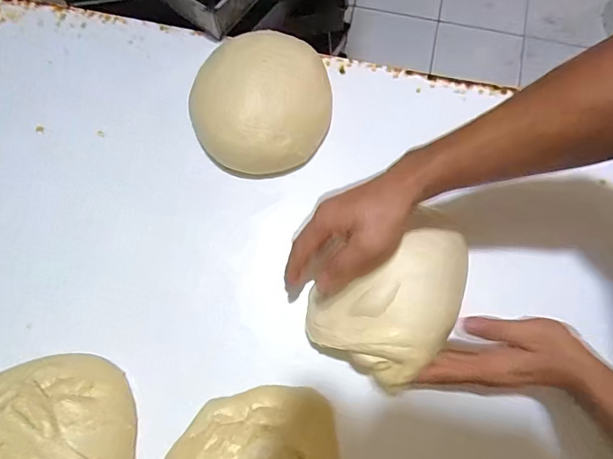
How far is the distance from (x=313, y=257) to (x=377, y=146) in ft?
0.854

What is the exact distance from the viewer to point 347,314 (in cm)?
46.7

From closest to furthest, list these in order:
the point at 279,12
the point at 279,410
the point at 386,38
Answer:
the point at 279,410, the point at 279,12, the point at 386,38

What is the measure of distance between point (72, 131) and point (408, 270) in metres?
0.463

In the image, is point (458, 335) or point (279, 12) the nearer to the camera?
point (458, 335)

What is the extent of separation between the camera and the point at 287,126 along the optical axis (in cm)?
54.0

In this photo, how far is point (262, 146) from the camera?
53.6cm

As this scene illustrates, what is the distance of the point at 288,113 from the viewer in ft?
1.773

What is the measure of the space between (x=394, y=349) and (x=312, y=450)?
13.6 cm

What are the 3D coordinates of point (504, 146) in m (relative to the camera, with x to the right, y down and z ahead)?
(0.161, -0.067, 0.369)

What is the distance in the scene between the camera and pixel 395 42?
1.632 meters

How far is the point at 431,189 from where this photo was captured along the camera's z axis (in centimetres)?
40.1

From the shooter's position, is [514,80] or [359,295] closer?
[359,295]

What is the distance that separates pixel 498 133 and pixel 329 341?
0.845 feet

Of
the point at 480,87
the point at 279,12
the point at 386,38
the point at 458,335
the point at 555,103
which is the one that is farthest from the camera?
the point at 386,38

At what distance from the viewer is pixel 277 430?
47.1 centimetres

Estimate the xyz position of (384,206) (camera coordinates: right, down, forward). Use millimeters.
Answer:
(70, -21, 404)

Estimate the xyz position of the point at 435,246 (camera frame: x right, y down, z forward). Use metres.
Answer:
(0.133, 0.017, 0.471)

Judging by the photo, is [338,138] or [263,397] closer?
[263,397]

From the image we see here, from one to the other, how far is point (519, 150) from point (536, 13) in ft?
4.888

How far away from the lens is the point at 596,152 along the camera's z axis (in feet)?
1.171

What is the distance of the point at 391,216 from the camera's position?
0.403 m

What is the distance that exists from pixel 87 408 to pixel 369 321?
0.304 meters
